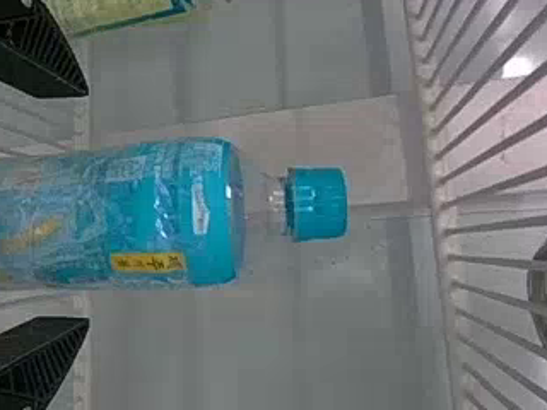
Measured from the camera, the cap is 5.5 inches away.
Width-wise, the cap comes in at 0.9 inches.
